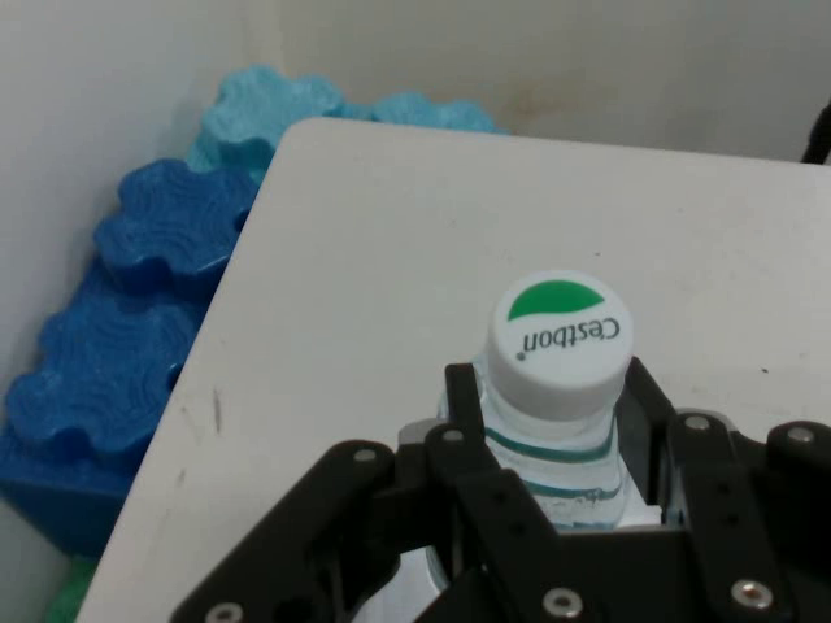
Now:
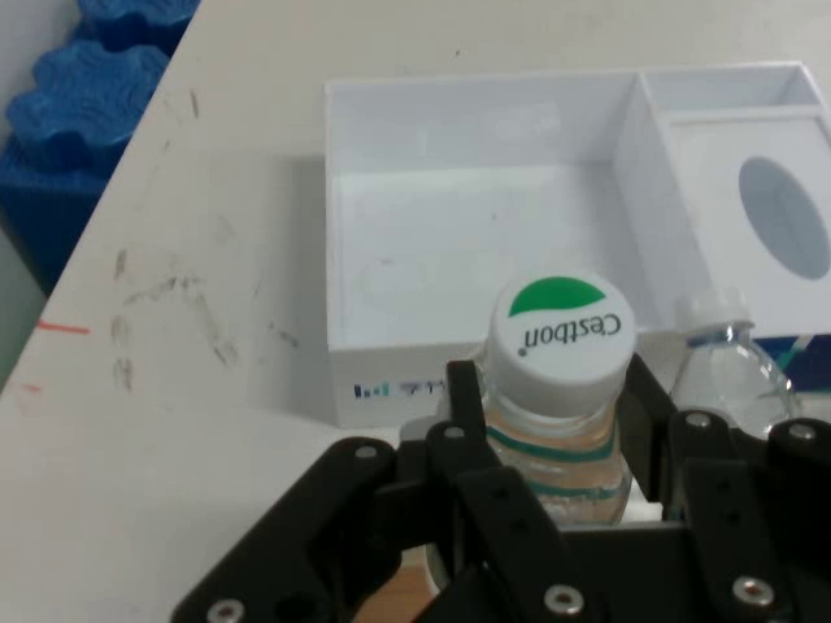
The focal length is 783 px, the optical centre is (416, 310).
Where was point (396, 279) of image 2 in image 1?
out of view
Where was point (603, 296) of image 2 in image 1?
moved
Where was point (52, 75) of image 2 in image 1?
[60, 348]
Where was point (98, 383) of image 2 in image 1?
out of view
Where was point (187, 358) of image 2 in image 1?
out of view
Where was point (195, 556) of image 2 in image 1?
out of view
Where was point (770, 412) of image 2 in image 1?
out of view
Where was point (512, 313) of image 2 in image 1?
moved
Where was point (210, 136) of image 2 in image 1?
[234, 461]
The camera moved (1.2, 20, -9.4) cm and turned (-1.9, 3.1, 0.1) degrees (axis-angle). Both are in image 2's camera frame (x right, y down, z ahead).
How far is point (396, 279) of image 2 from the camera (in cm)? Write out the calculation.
Same point in image 1: out of view, so can't triangulate
Depth: about 49.1 cm
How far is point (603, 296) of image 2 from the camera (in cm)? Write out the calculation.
Same point in image 1: it moved, so can't triangulate
Depth: about 17.6 cm
